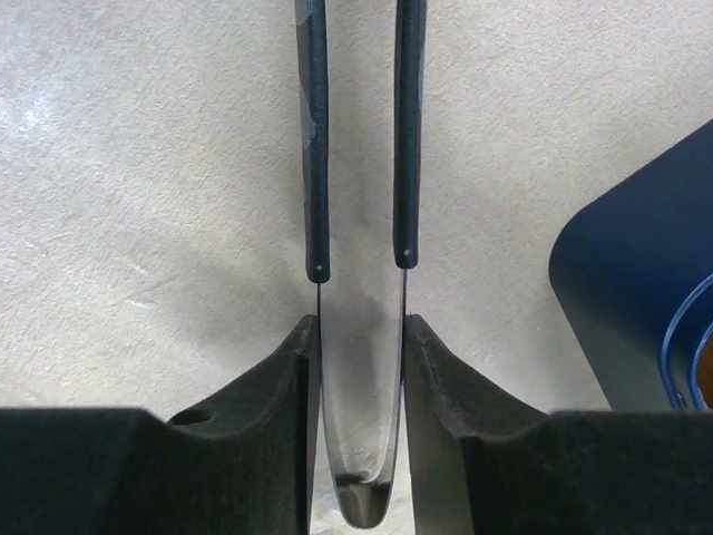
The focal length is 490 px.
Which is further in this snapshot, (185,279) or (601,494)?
(185,279)

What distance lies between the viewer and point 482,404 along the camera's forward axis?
0.080m

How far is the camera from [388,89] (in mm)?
131

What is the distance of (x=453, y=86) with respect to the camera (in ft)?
0.442

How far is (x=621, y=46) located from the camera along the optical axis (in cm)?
14.0

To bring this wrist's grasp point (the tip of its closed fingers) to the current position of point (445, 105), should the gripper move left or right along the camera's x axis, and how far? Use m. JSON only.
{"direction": "right", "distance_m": 0.023}

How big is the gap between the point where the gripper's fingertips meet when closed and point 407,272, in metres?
0.023

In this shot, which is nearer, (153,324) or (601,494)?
(601,494)

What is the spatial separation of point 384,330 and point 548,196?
6.9 centimetres

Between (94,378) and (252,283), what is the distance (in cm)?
5.7

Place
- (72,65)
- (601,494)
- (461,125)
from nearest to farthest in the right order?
(601,494) < (72,65) < (461,125)

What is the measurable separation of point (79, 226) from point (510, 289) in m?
0.134

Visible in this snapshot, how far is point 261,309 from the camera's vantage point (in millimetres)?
151

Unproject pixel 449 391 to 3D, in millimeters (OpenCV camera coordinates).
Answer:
(17, 22, 86)

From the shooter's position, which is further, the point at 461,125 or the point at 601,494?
the point at 461,125

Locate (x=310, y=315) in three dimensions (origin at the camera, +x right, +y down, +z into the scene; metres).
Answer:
(-0.013, 0.014, 0.141)

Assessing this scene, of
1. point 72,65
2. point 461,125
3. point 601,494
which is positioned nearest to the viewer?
point 601,494

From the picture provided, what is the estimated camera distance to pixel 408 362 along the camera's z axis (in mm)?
124

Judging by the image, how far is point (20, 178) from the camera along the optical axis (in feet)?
0.398

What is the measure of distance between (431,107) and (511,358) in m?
0.099

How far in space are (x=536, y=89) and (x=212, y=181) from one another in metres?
0.096

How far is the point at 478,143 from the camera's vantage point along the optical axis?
143 millimetres

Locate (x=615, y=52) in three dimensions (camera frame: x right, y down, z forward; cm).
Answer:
(7.6, -6.3, 14.1)

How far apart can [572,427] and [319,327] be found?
4.51 inches

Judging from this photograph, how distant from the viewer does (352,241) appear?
0.148 m

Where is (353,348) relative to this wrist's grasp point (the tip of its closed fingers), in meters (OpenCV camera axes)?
(-0.003, 0.009, 0.014)

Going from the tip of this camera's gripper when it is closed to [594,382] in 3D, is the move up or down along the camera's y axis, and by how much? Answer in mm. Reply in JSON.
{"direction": "down", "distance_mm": 30}
